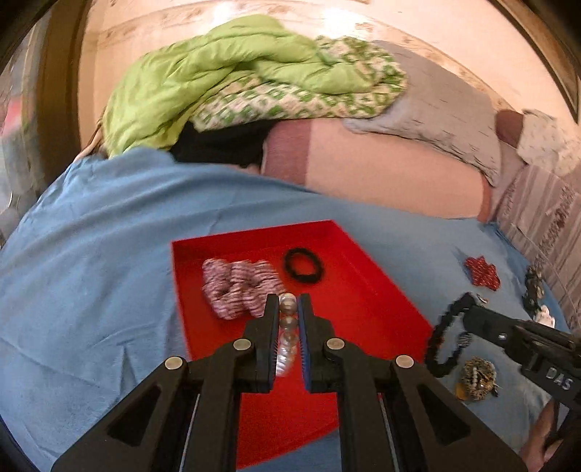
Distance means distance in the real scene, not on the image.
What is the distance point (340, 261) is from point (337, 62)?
1.561 feet

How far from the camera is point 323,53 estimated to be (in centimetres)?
41.5

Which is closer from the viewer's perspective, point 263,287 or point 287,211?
point 263,287

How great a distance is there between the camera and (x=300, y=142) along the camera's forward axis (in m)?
0.485

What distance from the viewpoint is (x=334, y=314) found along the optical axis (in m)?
0.239

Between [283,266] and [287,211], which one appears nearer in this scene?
[283,266]

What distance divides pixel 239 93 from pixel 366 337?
56.6cm

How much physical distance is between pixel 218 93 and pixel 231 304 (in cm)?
52.5

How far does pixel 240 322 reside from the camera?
0.688 ft

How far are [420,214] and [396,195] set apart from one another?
0.092 meters

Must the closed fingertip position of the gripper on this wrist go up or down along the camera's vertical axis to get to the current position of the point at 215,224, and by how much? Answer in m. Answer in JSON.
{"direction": "up", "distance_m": 0.062}

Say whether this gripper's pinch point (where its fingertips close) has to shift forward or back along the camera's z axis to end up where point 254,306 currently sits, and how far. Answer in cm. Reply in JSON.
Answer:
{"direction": "forward", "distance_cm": 7.3}

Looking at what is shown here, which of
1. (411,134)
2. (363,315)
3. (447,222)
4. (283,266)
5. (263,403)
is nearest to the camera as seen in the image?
(263,403)

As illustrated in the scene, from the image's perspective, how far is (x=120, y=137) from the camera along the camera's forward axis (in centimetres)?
38.1

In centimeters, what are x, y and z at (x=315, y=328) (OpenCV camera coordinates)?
(1.1, 3.6, 8.9)

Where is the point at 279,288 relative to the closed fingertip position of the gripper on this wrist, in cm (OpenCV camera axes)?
(-1.0, 1.1, 8.9)

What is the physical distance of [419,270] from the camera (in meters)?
0.331

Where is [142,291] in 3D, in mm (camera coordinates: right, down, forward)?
(-167, 55, 210)

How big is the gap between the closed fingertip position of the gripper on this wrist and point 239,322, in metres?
0.103

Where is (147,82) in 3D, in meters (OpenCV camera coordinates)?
(-0.355, -0.402, 0.366)

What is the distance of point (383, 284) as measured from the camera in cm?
26.2

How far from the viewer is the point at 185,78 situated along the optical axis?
38.3cm

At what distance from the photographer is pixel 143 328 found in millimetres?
177

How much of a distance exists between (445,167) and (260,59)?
1.951 feet

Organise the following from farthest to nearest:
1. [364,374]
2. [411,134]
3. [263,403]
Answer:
1. [411,134]
2. [263,403]
3. [364,374]

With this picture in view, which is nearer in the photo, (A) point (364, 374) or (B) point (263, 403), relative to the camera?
(A) point (364, 374)

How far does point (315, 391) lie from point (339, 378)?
0.010 metres
